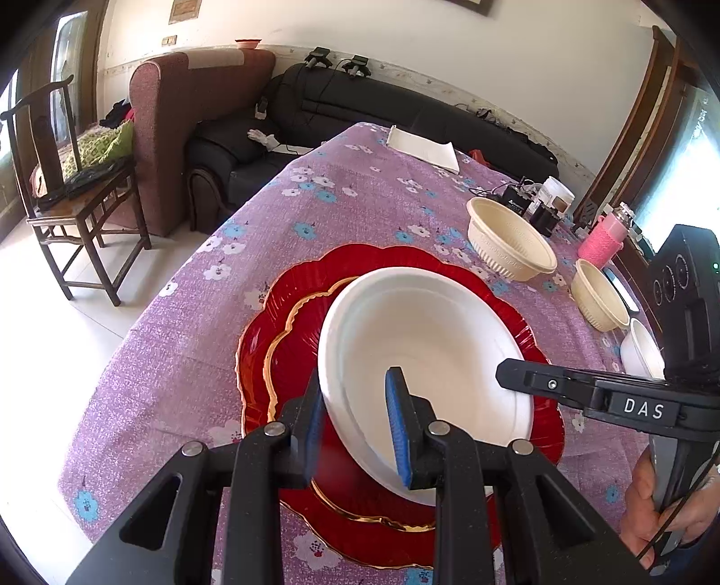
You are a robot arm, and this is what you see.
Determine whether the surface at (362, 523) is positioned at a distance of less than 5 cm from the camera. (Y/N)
N
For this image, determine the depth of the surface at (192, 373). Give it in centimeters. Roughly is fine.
14 cm
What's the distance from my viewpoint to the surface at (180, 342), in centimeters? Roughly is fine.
15 cm
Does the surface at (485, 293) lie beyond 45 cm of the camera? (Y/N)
N
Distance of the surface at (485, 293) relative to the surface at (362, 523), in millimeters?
180 mm
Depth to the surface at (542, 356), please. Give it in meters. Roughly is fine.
0.17 m
